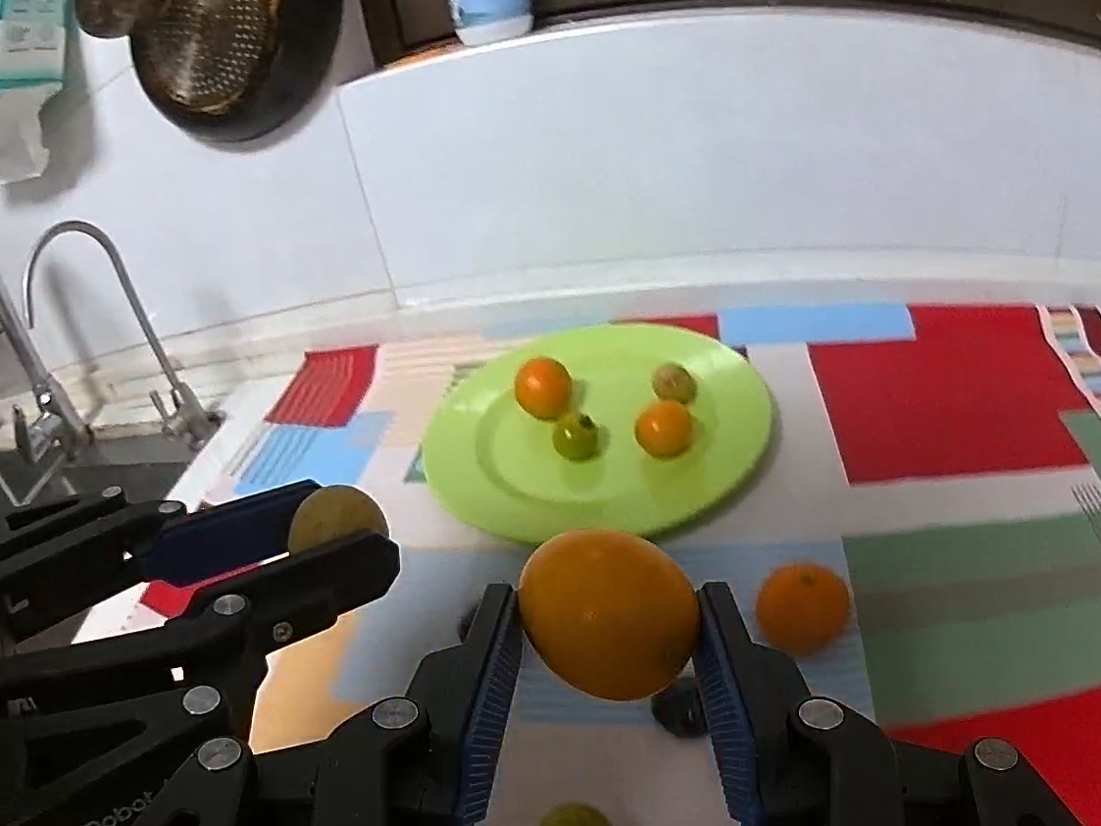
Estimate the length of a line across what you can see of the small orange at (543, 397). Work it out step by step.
Physical span ≈ 4.1 cm
Edge pixels: (543, 357), (543, 420)
Span in the image = 420 − 357 = 63 px
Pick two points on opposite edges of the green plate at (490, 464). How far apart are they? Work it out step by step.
Physical span ≈ 21.7 cm
Edge pixels: (421, 445), (770, 418)
Span in the image = √((770 − 421)² + (445 − 418)²) = 350 px
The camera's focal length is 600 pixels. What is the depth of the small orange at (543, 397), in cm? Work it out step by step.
Depth = focal length × physical span / span in the image = 600 × 4.1 / 63 = 39.0 cm
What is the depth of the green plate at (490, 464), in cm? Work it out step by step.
Depth = focal length × physical span / span in the image = 600 × 21.7 / 350 = 37.2 cm
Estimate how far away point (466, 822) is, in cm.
6.5
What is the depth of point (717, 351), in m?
0.411
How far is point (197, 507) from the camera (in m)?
0.367
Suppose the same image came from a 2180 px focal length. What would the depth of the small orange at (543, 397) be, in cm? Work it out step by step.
Depth = focal length × physical span / span in the image = 2180 × 4.1 / 63 = 141.9 cm
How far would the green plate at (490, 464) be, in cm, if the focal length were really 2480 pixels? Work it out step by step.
Depth = focal length × physical span / span in the image = 2480 × 21.7 / 350 = 153.8 cm
